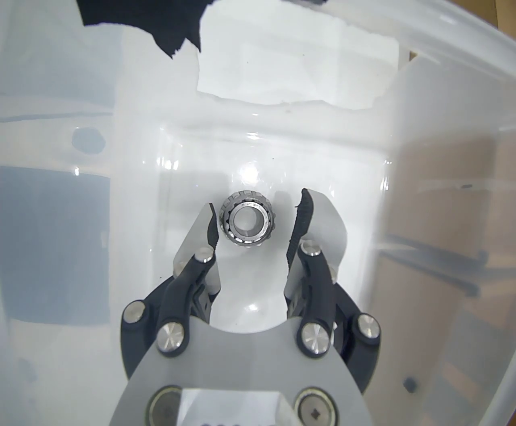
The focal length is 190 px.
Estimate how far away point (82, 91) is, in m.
0.120
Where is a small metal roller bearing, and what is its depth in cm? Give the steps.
Pixel: (247, 222)
Edge pixels: (247, 190), (247, 246)
Span in the image = 246 − 190 = 56 px
Real span ≈ 3.6 cm
Depth = focal length × real span ÷ span in the image = 190 × 3.6 ÷ 56 = 12.2 cm
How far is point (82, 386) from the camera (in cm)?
14.3
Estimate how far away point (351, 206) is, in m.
0.145
